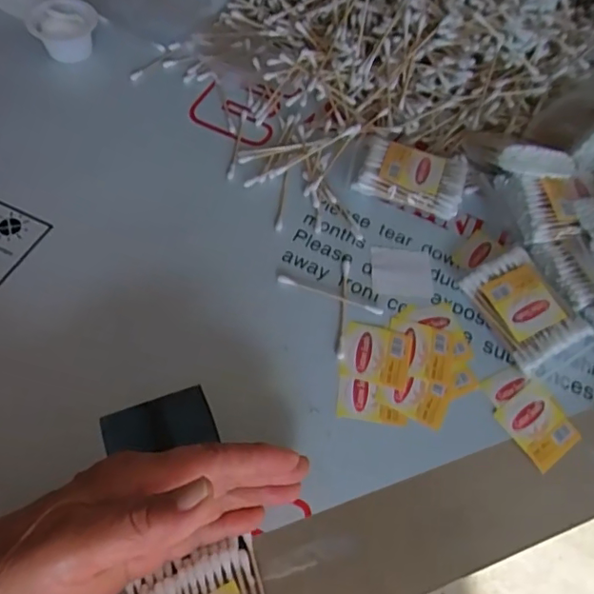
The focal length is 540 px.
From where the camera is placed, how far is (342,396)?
1.084 ft

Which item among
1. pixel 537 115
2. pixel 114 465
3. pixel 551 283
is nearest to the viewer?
pixel 114 465

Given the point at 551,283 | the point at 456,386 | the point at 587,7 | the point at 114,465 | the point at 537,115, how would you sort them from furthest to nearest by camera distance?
the point at 587,7, the point at 537,115, the point at 551,283, the point at 456,386, the point at 114,465

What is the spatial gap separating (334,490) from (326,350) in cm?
8.5

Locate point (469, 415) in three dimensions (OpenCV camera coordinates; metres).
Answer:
(0.106, 0.073, 0.332)

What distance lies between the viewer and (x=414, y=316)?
1.188ft

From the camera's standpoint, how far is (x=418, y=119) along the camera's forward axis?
0.432 m

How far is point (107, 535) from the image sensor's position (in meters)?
0.201

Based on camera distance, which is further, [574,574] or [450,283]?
[574,574]

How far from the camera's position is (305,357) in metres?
0.340

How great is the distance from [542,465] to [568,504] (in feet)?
0.080

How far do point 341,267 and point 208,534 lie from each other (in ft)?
0.622

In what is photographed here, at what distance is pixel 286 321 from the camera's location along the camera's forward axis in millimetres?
352

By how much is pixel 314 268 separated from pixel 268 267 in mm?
32

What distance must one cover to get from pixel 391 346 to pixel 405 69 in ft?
0.783

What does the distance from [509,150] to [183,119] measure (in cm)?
25.4

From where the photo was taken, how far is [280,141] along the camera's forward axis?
1.379ft

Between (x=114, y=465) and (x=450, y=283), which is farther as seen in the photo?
(x=450, y=283)

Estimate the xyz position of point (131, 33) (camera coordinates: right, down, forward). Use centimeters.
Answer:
(-14.1, -22.4, 46.0)

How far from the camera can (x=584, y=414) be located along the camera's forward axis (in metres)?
0.342

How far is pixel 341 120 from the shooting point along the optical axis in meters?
0.431

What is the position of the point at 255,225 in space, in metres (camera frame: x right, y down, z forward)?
(-0.030, -0.052, 0.388)

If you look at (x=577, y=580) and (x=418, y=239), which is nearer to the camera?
(x=418, y=239)
